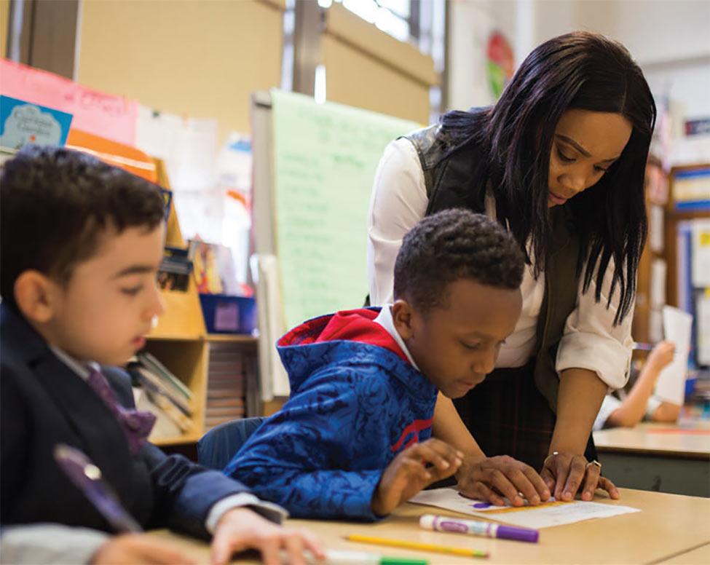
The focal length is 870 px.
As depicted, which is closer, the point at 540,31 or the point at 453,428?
the point at 453,428

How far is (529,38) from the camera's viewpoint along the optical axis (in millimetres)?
5605

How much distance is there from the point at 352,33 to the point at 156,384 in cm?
217

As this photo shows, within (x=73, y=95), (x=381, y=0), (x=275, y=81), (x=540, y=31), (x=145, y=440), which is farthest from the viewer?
(x=540, y=31)

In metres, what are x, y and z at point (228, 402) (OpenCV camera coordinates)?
(-0.46, 0.44, 3.16)

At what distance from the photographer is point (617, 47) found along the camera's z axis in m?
1.53

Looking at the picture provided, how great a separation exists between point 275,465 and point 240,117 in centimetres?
281

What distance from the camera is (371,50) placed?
435 centimetres

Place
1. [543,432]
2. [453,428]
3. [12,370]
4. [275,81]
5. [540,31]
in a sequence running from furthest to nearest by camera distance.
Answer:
[540,31] → [275,81] → [543,432] → [453,428] → [12,370]

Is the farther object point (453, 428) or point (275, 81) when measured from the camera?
point (275, 81)

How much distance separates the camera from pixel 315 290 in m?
3.10

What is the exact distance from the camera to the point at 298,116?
318cm

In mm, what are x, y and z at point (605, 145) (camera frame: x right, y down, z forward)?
(418, -228, 1456)

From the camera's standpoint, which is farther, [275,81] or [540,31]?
[540,31]

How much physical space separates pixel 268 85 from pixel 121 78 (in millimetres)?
832

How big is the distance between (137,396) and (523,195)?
5.35ft

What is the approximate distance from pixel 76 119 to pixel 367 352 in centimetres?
197

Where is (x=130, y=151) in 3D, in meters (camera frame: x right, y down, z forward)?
(-0.71, -0.42, 2.77)

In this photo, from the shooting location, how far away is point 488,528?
3.24ft

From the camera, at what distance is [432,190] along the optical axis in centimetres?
152

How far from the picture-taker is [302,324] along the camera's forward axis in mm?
1261

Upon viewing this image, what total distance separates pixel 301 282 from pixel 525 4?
3380 mm

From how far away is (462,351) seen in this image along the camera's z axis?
1156mm
